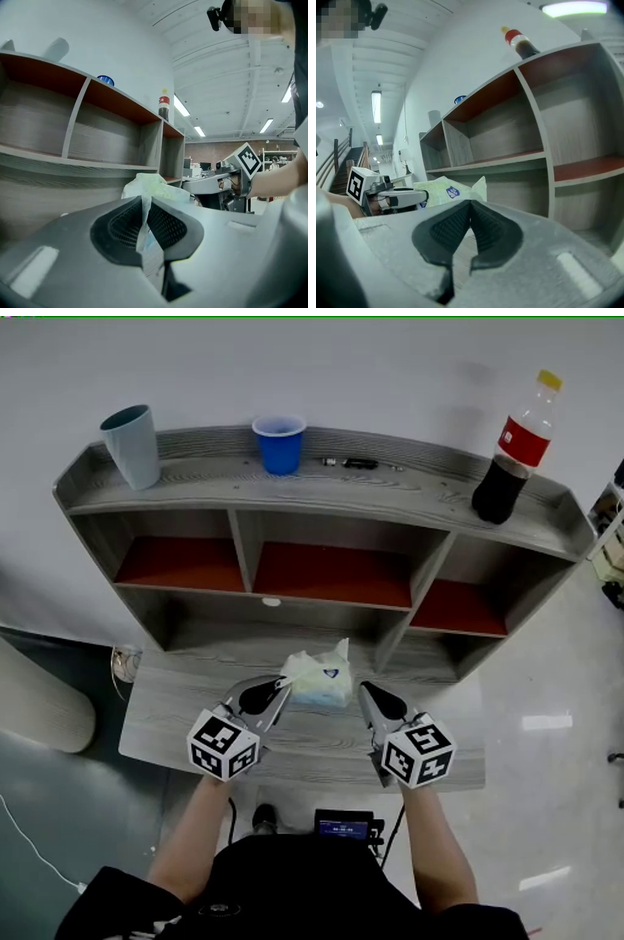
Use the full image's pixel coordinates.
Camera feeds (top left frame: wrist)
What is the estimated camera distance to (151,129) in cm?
41.1

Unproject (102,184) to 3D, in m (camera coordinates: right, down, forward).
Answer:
(-0.196, 0.119, 0.308)

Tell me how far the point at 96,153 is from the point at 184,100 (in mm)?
2822

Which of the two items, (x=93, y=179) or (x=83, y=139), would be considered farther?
(x=93, y=179)

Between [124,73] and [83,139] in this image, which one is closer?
[83,139]

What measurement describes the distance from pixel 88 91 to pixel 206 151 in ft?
17.404

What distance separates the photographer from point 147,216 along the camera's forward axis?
10.0 centimetres

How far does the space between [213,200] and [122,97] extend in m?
0.381

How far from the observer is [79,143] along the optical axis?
0.248m

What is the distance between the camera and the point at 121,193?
1.225 ft

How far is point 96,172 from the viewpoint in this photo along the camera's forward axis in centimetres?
29.1

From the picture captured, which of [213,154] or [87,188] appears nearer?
[87,188]

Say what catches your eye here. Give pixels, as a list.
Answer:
- pack (156, 185)

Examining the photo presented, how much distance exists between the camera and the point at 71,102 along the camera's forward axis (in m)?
0.207

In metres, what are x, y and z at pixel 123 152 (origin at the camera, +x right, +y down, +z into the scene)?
(-0.133, -0.004, 0.390)

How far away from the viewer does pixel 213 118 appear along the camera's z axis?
10.020 ft

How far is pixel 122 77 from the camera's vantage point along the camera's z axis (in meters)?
0.359

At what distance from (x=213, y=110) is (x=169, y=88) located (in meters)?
2.753
